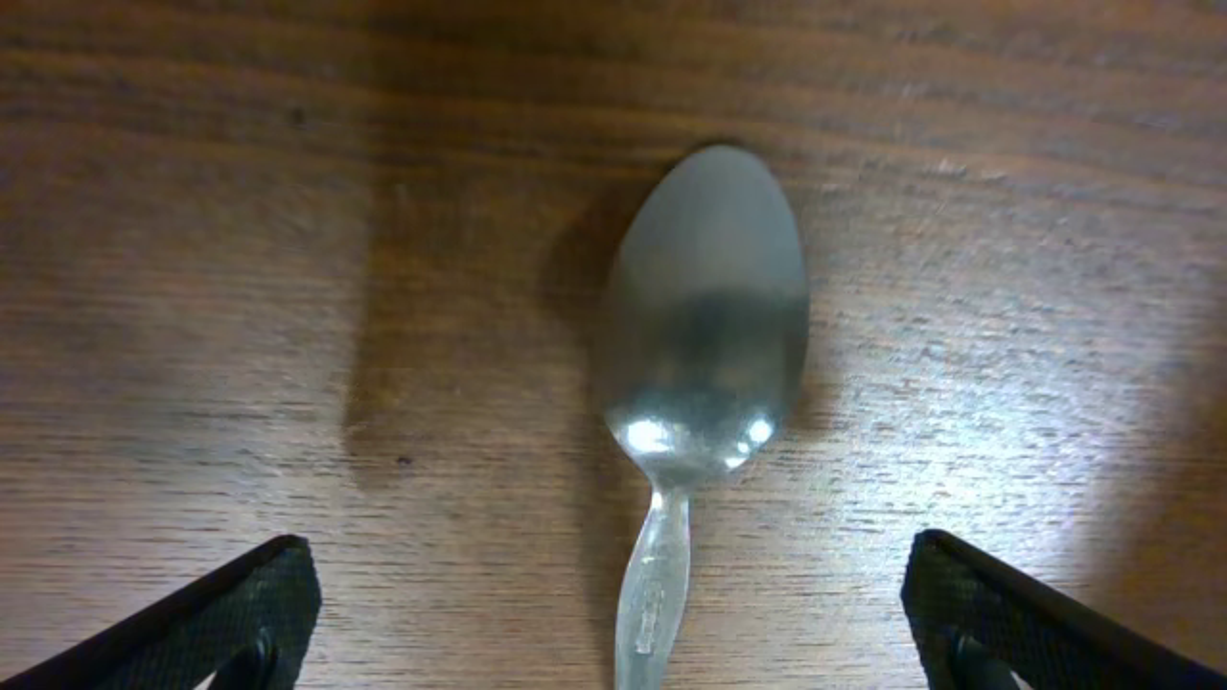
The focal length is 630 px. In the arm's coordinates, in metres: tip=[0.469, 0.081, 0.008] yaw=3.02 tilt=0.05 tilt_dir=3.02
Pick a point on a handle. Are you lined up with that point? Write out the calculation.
Handle: pixel (654, 583)
Going straight down, the gripper lands at: (605, 494)
Offset right in the picture: about 0.008 m
Offset up in the picture: about -0.011 m
Picture right, in the arm's axes = (cos(yaw), sin(yaw)) = (cos(3.02), sin(3.02)) = (-0.993, 0.121)
Picture up, in the arm's axes = (-sin(yaw), cos(yaw)) = (-0.121, -0.993)
Move = offset right * picture right + offset up * picture up = 0.008 * (-0.993, 0.121) + (-0.011) * (-0.121, -0.993) = (-0.007, 0.012) m
Target = tip + move = (0.469, 0.081) + (-0.007, 0.012) = (0.462, 0.093) m
Length of the move = sqrt((-0.007)^2 + 0.012^2) = 0.014 m
Lined up (within 0.02 m)? 0.014 < 0.02, so yes
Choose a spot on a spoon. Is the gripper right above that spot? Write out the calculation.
Spoon: pixel (704, 328)
Going straight down, the gripper lands at: (605, 494)
Offset right in the picture: about 0.012 m
Offset up in the picture: about 0.039 m
Picture right, in the arm's axes = (cos(yaw), sin(yaw)) = (cos(3.02), sin(3.02)) = (-0.993, 0.121)
Picture up, in the arm's axes = (-sin(yaw), cos(yaw)) = (-0.121, -0.993)
Move = offset right * picture right + offset up * picture up = 0.012 * (-0.993, 0.121) + 0.039 * (-0.121, -0.993) = (-0.017, -0.037) m
Target = tip + move = (0.469, 0.081) + (-0.017, -0.037) = (0.452, 0.044) m
Length of the move = sqrt((-0.017)^2 + (-0.037)^2) = 0.041 m
Lined up (within 0.02 m)? 0.041 >= 0.02, so no
